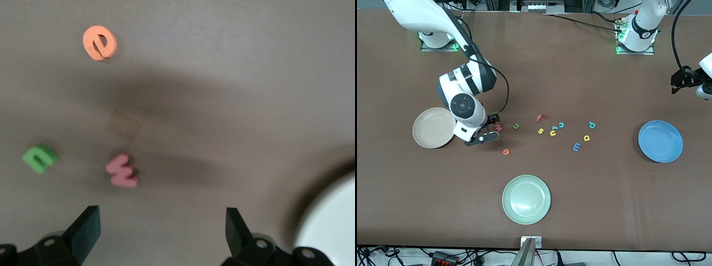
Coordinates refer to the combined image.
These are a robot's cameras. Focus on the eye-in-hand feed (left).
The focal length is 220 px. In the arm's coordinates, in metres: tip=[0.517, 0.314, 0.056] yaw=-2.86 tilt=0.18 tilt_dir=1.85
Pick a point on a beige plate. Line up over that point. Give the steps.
Beige plate: at (333, 222)
Spot straight below the gripper: (167, 174)
Error right in the image ≈ 0.179 m
Error up in the image ≈ -0.057 m
Image right, in the arm's axes = (cos(yaw), sin(yaw)) = (cos(-2.86), sin(-2.86)) = (-0.961, -0.278)
Image up, in the arm's axes = (-sin(yaw), cos(yaw)) = (0.278, -0.961)
Move = error right × image right + error up × image up = 0.179 × (-0.961, -0.278) + (-0.057) × (0.278, -0.961) = (-0.188, 0.005) m
New position = tip + move = (0.517, 0.314) + (-0.188, 0.005) = (0.329, 0.319) m
Distance to move = √((-0.188)² + 0.005²) = 0.188 m
Lined up to begin with (within 0.02 m)? 0.188 ≥ 0.02, so no
